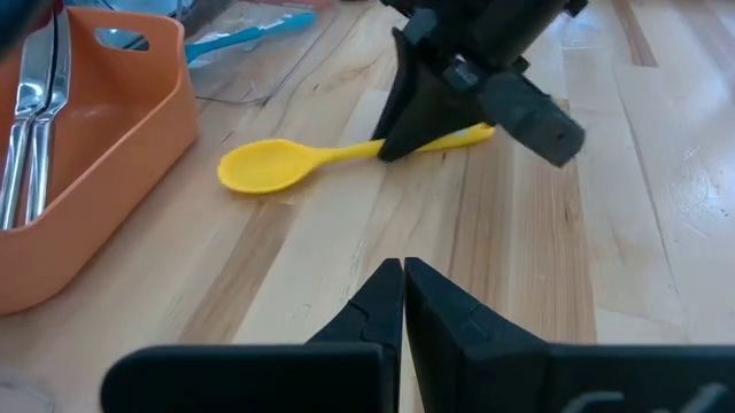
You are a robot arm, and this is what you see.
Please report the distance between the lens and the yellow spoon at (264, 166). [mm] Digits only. 259
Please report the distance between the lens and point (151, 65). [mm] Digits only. 274
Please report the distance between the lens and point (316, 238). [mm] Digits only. 227
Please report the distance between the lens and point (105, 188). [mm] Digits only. 207
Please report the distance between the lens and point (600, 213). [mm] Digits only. 235
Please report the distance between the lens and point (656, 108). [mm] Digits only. 310
